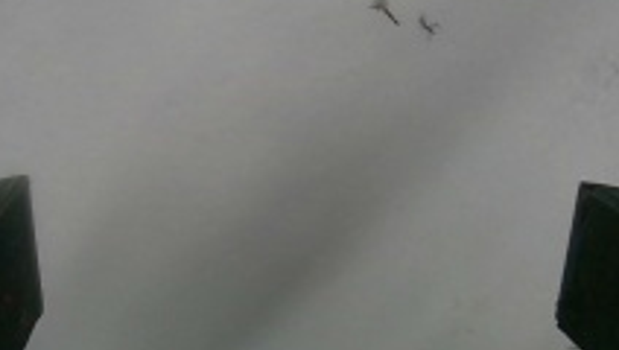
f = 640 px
As far as I can tell, pixel (x=296, y=348) is 0.18 metres from the camera.
From where the picture was taken, pixel (x=375, y=243) is about 0.18 metres away.
As far as I can tell, pixel (x=164, y=53) is 0.16 metres from the camera.
Looking through the camera, pixel (x=474, y=36) is about 0.17 metres away.
Pixel (x=194, y=176) is at a depth of 0.17 metres.
As far as I can tell, pixel (x=427, y=42) is 0.17 metres from the camera.
The distance from the camera to pixel (x=345, y=83) comes out to 0.17 metres.
